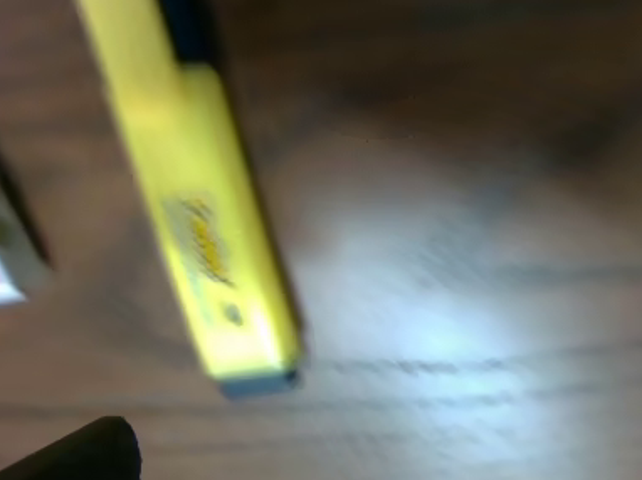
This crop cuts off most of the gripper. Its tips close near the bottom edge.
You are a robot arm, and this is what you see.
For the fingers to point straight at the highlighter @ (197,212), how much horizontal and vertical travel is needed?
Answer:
Left: 4.7 cm, then up: 2.8 cm.
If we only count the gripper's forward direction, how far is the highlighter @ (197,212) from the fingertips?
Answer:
Approx. 4.9 cm.
